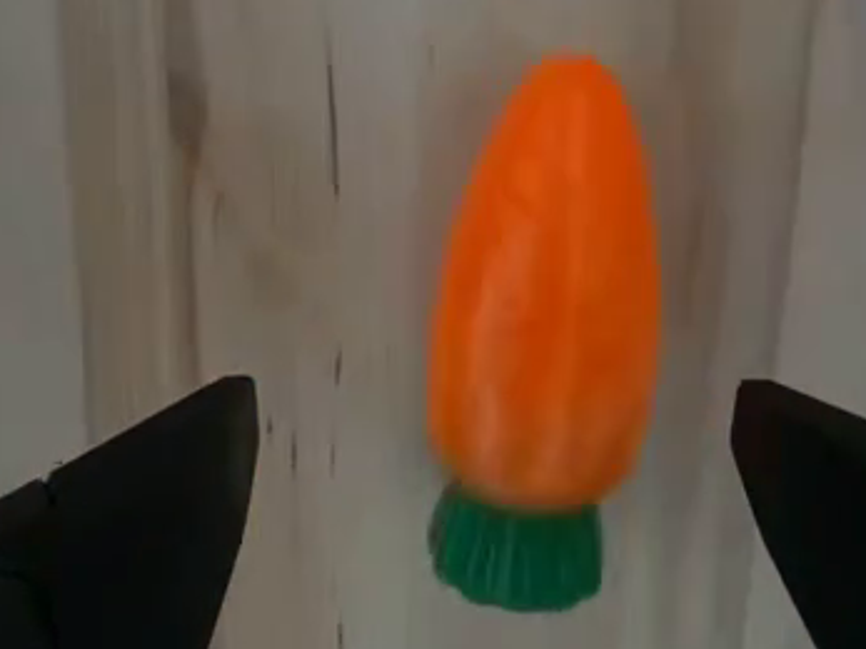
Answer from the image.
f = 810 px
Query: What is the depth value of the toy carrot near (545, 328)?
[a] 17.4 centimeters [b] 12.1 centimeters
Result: [b] 12.1 centimeters
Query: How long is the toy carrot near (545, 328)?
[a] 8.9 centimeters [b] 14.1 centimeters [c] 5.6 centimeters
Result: [a] 8.9 centimeters
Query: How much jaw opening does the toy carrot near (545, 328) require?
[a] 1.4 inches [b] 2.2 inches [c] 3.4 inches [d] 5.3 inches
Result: [a] 1.4 inches
